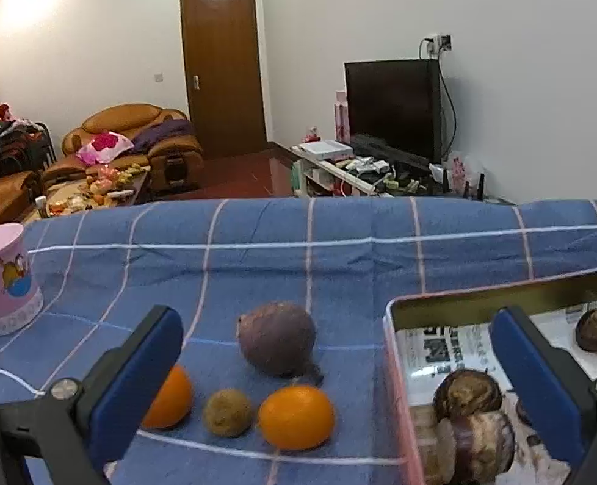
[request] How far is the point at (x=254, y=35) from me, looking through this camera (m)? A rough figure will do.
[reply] Around 3.9 meters.
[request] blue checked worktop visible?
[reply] Yes.
